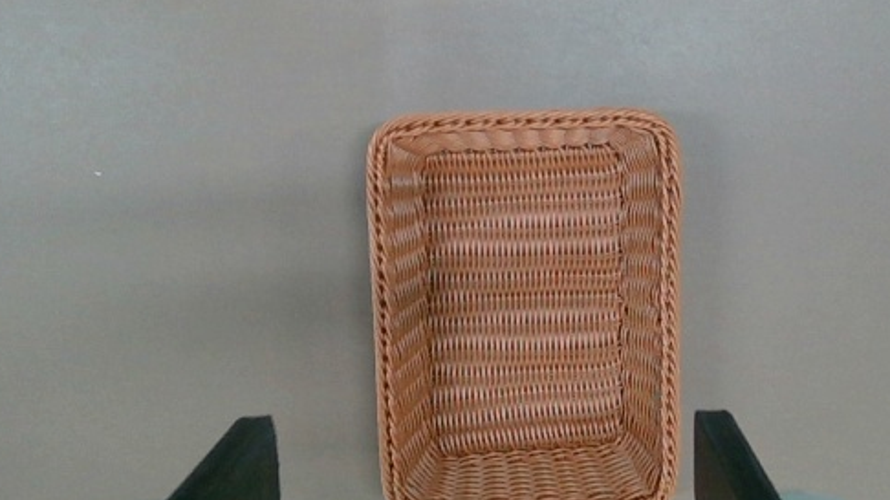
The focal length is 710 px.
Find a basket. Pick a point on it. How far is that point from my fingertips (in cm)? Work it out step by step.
Where the fingertips would meet: pixel (487, 425), depth ≈ 16.4 cm
Basket: pixel (526, 228), depth ≈ 61.8 cm
Forward = object depth - fingertip depth = 61.8 - 16.4 = 45.4 cm
Right of the fingertips ≈ 0.5 cm
Down from the fingertips ≈ -0.7 cm
Distance = √(forward² + right² + down²) = √(45.4² + 0.5² + (-0.7)²) = 45.4 cm
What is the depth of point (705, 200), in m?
0.622
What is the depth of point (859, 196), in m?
0.623
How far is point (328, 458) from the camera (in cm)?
63.8
